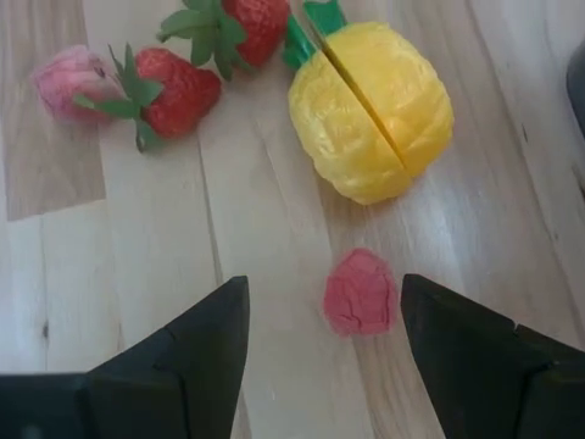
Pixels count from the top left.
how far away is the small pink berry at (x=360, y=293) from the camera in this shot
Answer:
0.127 m
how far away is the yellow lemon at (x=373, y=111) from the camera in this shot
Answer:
0.114 m
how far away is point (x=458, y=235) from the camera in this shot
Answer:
0.147 m
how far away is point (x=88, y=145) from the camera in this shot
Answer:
0.171 m
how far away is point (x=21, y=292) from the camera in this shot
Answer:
0.164 m
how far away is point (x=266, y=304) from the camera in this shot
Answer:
0.151 m
